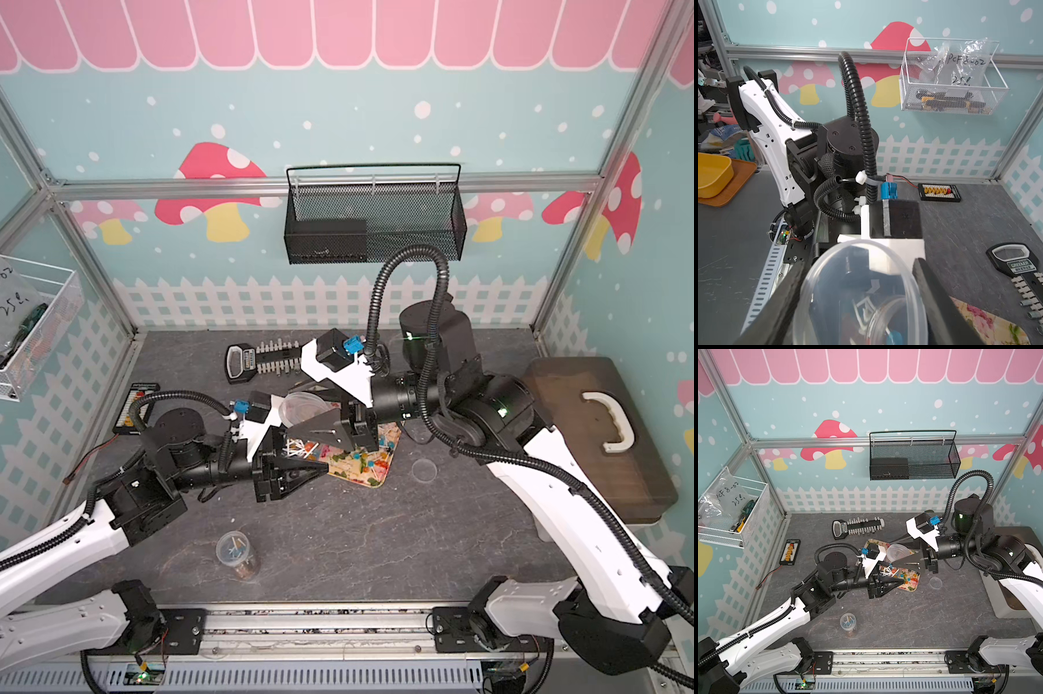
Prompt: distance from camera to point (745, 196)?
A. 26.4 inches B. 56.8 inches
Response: A. 26.4 inches

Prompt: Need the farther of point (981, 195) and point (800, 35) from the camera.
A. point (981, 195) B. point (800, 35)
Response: A. point (981, 195)

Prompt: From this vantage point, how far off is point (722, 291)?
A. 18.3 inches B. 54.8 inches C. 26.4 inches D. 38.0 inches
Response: A. 18.3 inches

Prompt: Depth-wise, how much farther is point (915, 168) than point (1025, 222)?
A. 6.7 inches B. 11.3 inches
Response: A. 6.7 inches

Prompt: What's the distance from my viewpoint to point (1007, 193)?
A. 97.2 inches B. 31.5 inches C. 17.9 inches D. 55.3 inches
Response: B. 31.5 inches

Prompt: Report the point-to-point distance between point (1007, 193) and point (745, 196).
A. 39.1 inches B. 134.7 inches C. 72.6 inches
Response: A. 39.1 inches

